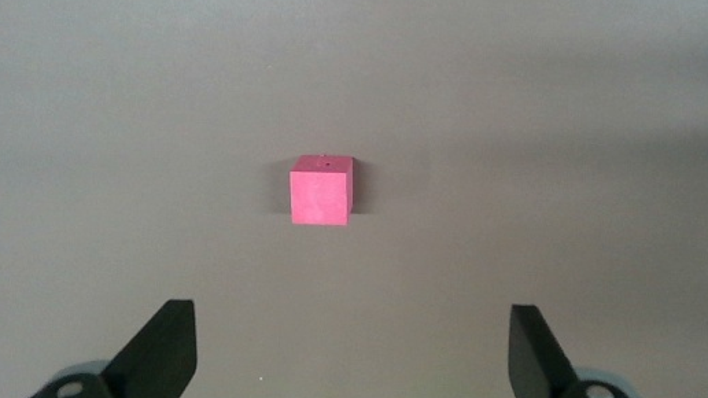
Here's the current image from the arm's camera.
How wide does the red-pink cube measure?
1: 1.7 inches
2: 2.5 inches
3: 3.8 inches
2
